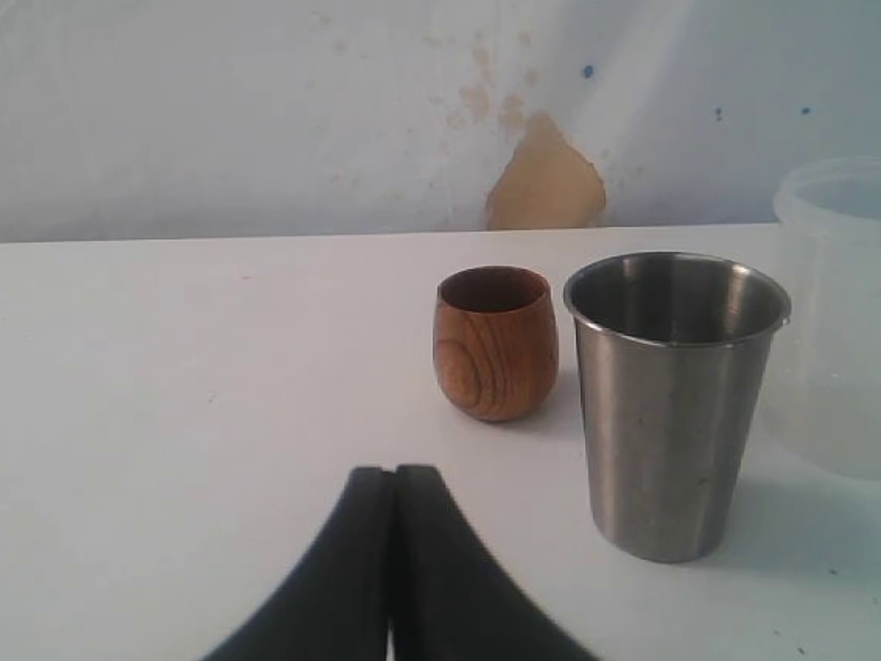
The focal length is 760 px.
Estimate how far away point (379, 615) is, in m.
0.079
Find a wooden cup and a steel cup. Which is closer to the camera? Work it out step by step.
Wooden cup: pixel (495, 344), depth ≈ 42.1 cm
Steel cup: pixel (671, 403), depth ≈ 30.4 cm
Depths: 30.4 < 42.1
Closer to the camera: steel cup
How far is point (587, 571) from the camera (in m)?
0.352
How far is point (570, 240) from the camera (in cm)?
70.2
